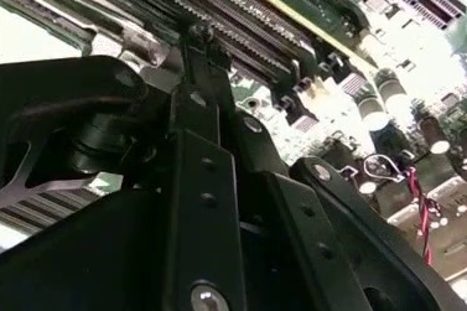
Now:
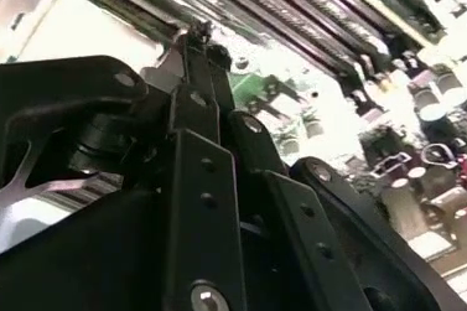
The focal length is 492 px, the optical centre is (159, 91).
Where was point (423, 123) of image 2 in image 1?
[372, 134]
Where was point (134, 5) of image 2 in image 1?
[47, 9]
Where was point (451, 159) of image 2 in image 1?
[398, 172]
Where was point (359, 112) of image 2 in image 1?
[289, 119]
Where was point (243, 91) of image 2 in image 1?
hidden
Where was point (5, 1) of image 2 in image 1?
out of view
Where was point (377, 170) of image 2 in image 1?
hidden
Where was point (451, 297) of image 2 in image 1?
on the gripper
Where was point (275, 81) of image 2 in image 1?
hidden
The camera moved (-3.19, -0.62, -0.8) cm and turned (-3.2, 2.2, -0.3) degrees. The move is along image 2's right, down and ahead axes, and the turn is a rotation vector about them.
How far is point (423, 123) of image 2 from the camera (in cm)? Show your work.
Same point in image 1: (372, 134)
Lens distortion: small
Without the rotation = (372, 134) rotated by (3.2, -2.2, 0.3) degrees = (349, 107)
Parallax in x = 349 - 423 = -74 px
Pixels from centre = 349 - 159 = 190 px
Depth = (focal length * move right - pixels from centre * move ahead) / parallax = (492 * (-3.19) - 190 * (-0.8)) / (-74) = (-1569.48 - (-152)) / (-74) = -1417.48 / (-74) = 19.2 cm
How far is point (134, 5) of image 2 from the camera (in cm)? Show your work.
Same point in image 1: (47, 9)
Lens distortion: small
Without the rotation = (47, 9) rotated by (3.2, -2.2, 0.3) degrees = (26, -21)
Parallax in x = 26 - 134 = -108 px
Pixels from centre = 26 - 159 = -133 px
Depth = (focal length * move right - pixels from centre * move ahead) / parallax = (492 * (-3.19) - (-133) * (-0.8)) / (-108) = (-1569.48 - 106.4) / (-108) = -1675.88 / (-108) = 15.5 cm
